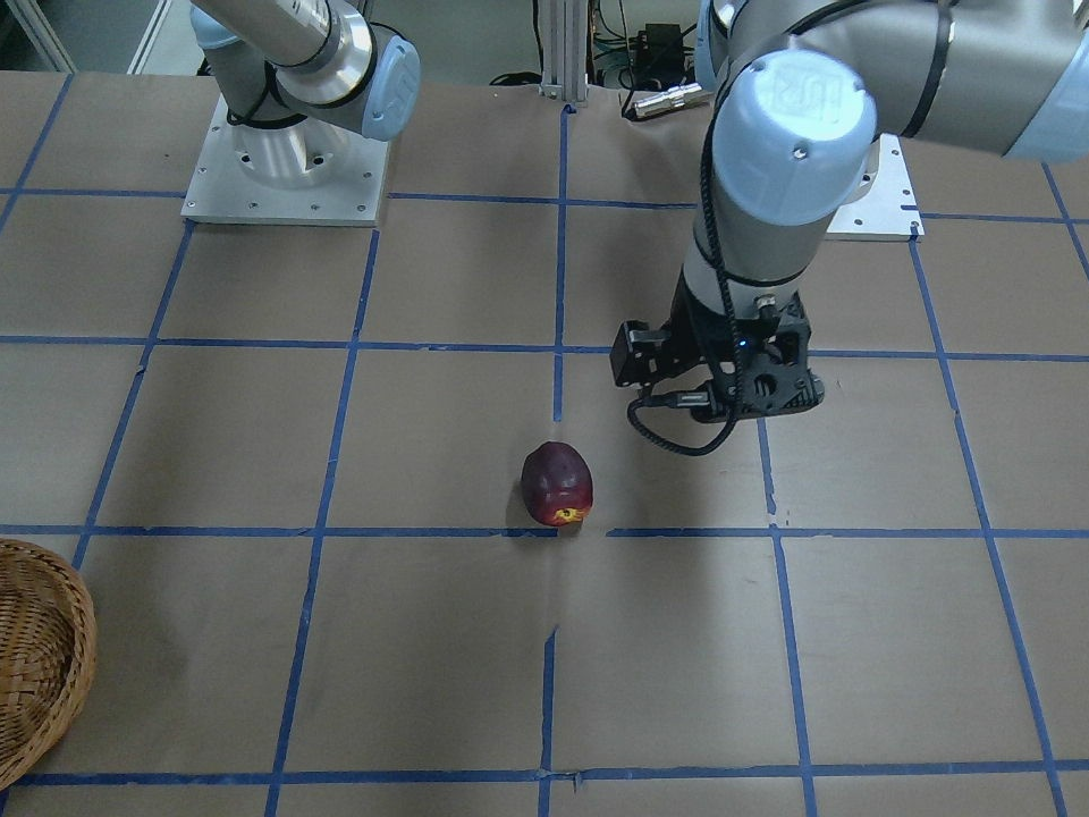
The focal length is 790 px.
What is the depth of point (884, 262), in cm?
106.6
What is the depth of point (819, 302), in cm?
103.0
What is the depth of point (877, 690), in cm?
78.7
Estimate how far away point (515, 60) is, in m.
2.26
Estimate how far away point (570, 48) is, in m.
1.11
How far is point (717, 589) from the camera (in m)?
0.83
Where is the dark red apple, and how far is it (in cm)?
(556, 479), 80.5 cm
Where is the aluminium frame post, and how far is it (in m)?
(563, 23), 1.090 m
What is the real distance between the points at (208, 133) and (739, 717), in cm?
104.1
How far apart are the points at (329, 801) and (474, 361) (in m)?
0.49
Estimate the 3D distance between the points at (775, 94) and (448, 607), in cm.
60.4
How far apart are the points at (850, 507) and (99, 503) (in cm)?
81.4
